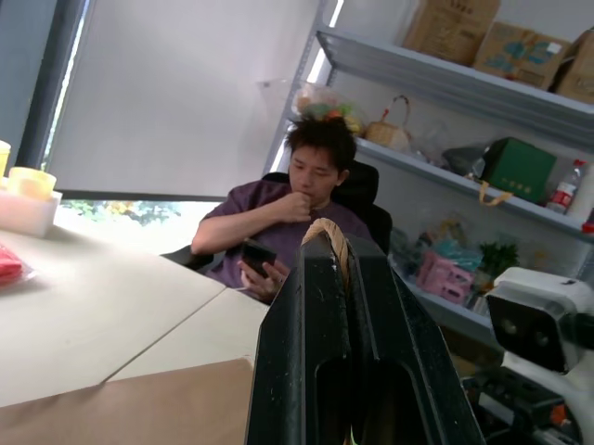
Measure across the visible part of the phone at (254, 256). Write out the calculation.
True size ≈ 7.3 cm
Edges: (241, 250), (269, 263)
Size in the image = sqrt((269 - 241)^2 + (263 - 250)^2) = 31 px
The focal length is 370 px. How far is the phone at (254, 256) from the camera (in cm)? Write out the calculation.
Distance from the camera = focal length * true size / size in the image = 370 * 7.3 / 31 = 87.1 cm
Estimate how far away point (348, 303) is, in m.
0.07
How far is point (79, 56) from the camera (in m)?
0.86
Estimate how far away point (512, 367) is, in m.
0.21
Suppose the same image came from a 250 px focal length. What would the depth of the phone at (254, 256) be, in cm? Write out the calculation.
Distance from the camera = focal length * true size / size in the image = 250 * 7.3 / 31 = 58.9 cm
